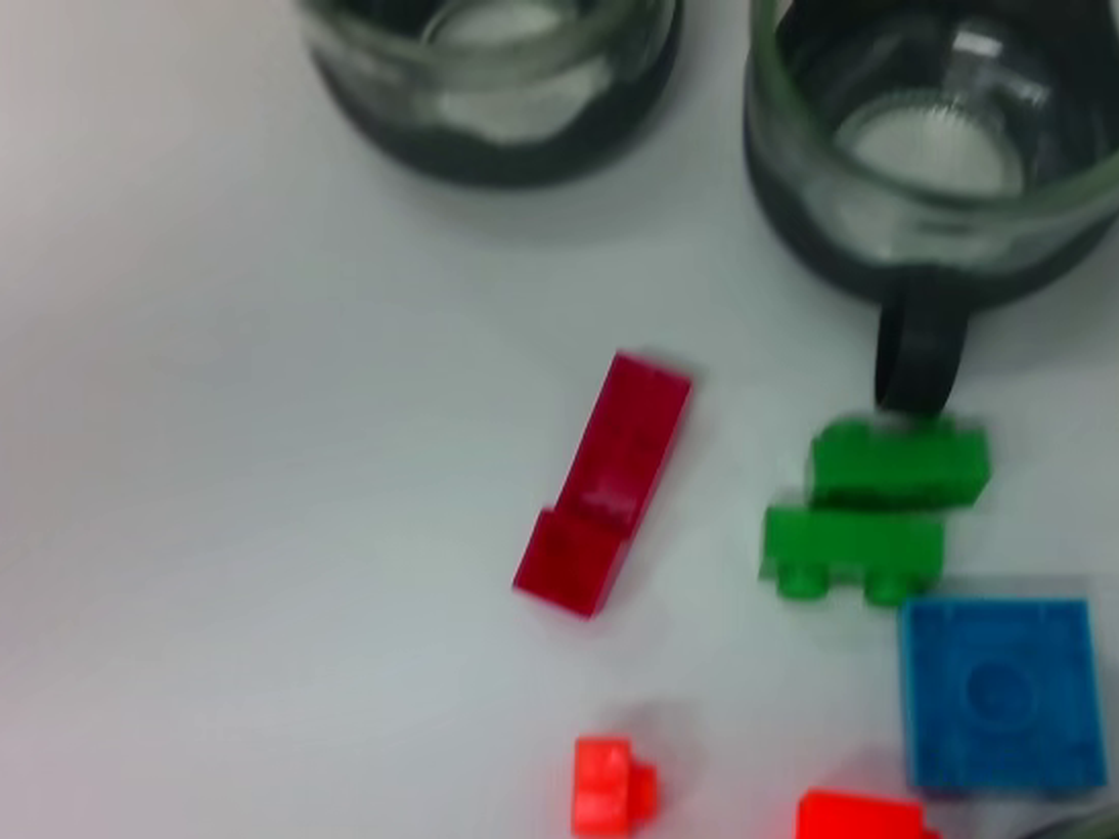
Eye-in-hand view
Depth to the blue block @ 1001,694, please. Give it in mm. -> I'd estimate 222 mm.
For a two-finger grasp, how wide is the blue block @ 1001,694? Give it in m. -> It's about 0.034 m across.
